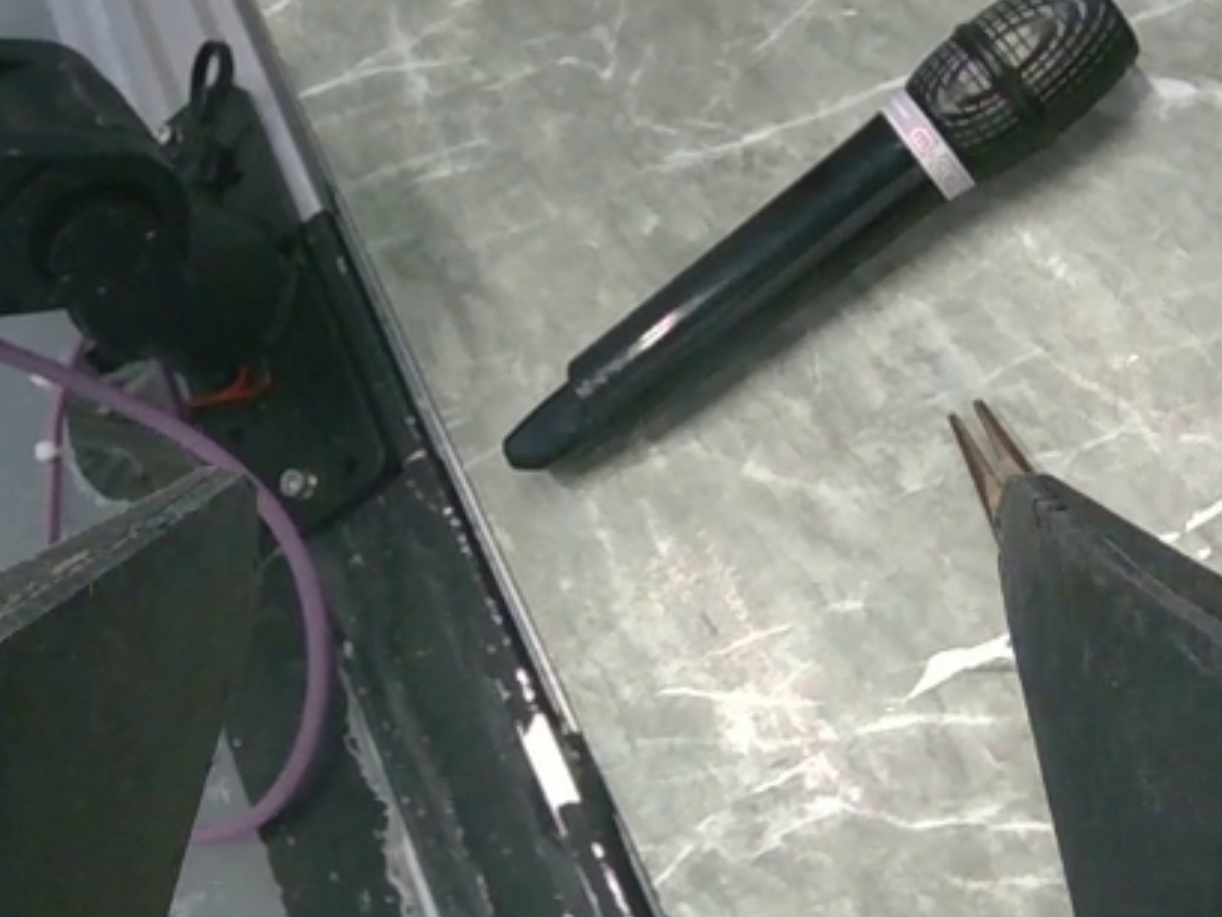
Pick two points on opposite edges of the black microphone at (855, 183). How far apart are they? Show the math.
Actual size ≈ 19.9 cm
Endpoints: (569, 374), (1116, 10)
Size in pixels = √((1116 - 569)² + (374 - 10)²) = 657 px
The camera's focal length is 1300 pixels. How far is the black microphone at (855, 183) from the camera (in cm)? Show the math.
Depth = focal length · actual size / size in pixels = 1300 · 19.9 / 657 = 39.4 cm
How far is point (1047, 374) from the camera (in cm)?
38.9
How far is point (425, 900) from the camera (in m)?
0.425
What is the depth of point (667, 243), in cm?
45.3
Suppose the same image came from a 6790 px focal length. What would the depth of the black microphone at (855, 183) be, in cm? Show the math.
Depth = focal length · actual size / size in pixels = 6790 · 19.9 / 657 = 205.7 cm
